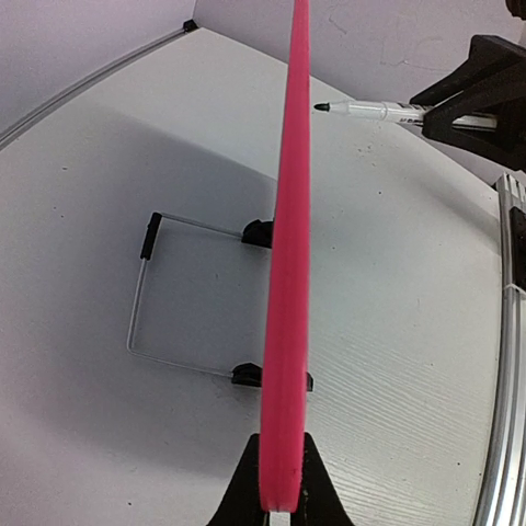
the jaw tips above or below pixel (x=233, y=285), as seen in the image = below
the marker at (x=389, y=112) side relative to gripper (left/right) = right
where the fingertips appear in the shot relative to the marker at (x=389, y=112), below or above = below
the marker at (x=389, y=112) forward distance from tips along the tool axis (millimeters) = 121
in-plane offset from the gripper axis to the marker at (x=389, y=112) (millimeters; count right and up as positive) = [51, 78]
